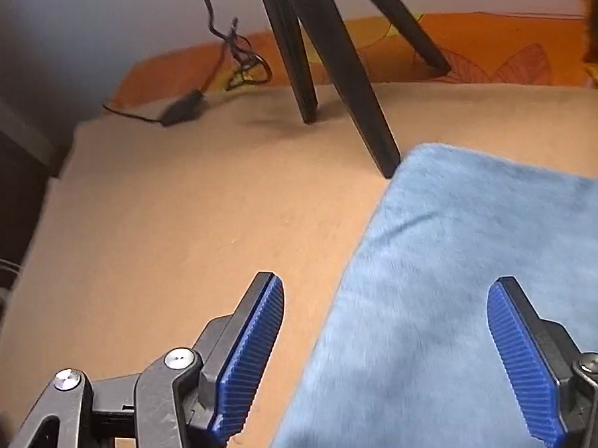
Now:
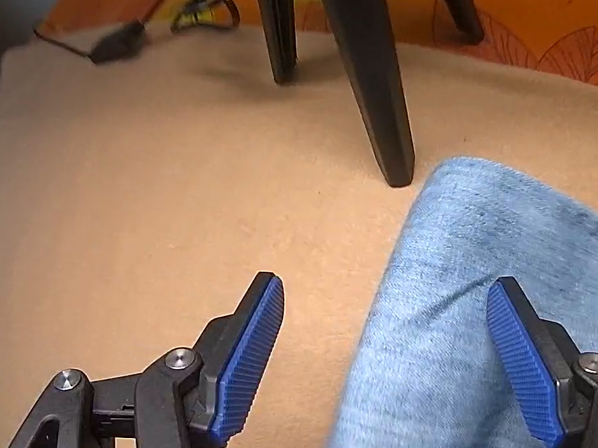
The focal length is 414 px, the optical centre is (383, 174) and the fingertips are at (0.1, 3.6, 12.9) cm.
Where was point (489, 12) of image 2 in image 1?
[454, 50]
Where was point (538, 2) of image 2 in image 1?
[491, 36]
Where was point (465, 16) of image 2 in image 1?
[429, 54]
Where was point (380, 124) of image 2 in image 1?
[371, 135]
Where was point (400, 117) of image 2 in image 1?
[382, 128]
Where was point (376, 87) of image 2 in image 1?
[364, 112]
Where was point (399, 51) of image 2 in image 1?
[379, 86]
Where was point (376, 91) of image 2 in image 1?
[364, 114]
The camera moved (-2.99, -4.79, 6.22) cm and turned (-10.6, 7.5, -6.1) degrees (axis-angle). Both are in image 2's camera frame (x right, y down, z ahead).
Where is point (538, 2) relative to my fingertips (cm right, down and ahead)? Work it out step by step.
Same point in image 1: (491, 36)
Lens distortion: too large to triangulate
Depth by eye ~ 20.1 cm
Right of the camera ~ 8.5 cm
Down from the camera ~ -9.4 cm
Offset = (right, down, depth) - fingertips = (8.5, -9.4, 20.1) - (0.1, 3.6, 12.9) = (8.4, -13.0, 7.2) cm
Is that point where the fingertips would close? no
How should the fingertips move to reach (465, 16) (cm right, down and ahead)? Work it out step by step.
Same point in image 1: (429, 54)
Lens distortion: small
Without the rotation = (429, 54) rotated by (10.6, -7.5, 6.1) degrees = (394, -30)
Shift in x = 394 - 465 = -71 px
Pixels from centre = 394 - 383 = 11 px
Depth = (focal length * move right - pixels from centre * move ahead) / shift = (414 * (-2.99) - 11 * 6.22) / (-71) = (-1237.86 - 68.42) / (-71) = -1306.28 / (-71) = 18.4 cm
Right of the camera ~ 3.9 cm
Down from the camera ~ -7.5 cm
Offset = (right, down, depth) - fingertips = (3.9, -7.5, 18.4) - (0.1, 3.6, 12.9) = (3.8, -11.1, 5.5) cm
Is that point where the fingertips would close? no
